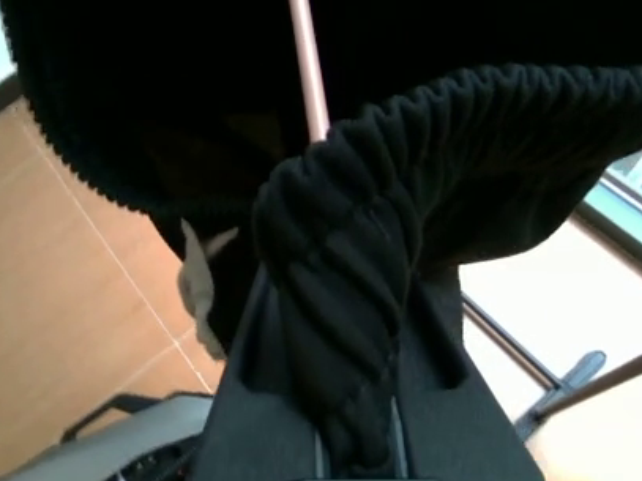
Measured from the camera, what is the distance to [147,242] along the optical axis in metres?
1.292

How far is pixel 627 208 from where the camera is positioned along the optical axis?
1176mm

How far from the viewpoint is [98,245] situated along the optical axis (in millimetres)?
1306

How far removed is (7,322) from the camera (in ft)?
4.072

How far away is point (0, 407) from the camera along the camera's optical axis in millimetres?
1148

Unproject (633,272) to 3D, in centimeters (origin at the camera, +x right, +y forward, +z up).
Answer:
(66.4, 111.5, -6.8)

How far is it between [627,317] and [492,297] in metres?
0.265

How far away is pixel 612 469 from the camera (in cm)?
97.4

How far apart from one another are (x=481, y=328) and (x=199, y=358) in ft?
2.075

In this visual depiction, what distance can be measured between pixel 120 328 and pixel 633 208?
121.9 cm

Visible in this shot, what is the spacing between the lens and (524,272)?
1152 mm

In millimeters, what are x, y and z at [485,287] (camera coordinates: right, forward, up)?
(362, 1152, -106)

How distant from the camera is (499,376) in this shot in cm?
106.8

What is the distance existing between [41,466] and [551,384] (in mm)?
994

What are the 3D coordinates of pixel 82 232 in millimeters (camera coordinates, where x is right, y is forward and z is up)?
(-642, 1327, 21)

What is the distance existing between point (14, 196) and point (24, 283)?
0.943 feet

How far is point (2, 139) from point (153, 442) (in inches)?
45.22

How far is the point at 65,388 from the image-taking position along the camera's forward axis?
1.150 metres
